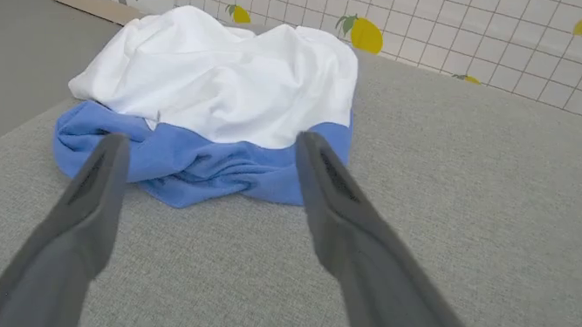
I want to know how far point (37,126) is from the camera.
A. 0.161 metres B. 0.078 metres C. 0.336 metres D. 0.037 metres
C.
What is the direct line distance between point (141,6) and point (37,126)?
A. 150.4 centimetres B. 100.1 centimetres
B.
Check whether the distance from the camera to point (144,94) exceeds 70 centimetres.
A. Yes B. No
B.
